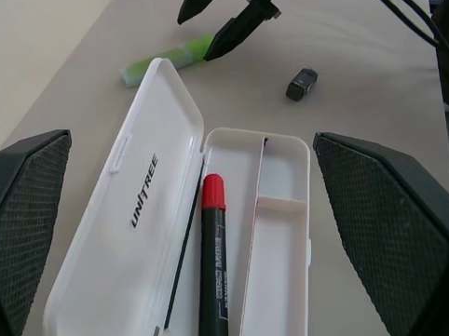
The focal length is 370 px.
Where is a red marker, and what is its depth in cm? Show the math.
Position in the image: (214, 251)
Opposite edges: (201, 255), (225, 255)
Apparent span = 225 - 201 = 24 px
Real span ~ 1.6 cm
Distance = focal length * real span / apparent span = 370 * 1.6 / 24 = 24.7 cm
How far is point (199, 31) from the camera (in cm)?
42.6
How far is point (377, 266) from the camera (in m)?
0.07
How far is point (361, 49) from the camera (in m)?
0.38
